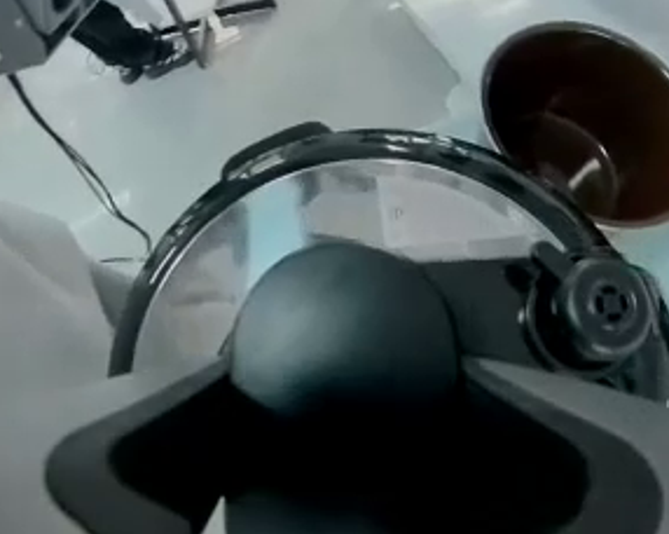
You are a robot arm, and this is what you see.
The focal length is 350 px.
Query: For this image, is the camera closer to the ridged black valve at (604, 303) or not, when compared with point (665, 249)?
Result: yes
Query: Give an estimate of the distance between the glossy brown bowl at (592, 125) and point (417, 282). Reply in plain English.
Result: Just about 38.8 cm.
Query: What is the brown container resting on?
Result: A pale, whitish surface
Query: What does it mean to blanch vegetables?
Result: Boil them briefly, then cool them quickly
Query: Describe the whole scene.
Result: A wrist or gripper camera looks down at a pale surface, with a dark gripper across the bottom of the view. In front of it is a round, see-through piece with a black rim and a black knob-like part on its right side. A dark brown container sits at the upper right, and a thin dark cable runs along the left.
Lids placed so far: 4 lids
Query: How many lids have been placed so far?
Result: 4 lids have been placed so far.
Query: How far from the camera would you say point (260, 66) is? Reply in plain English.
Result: Roughly 132.1 cm.
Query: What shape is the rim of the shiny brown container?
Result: Its rim is round.
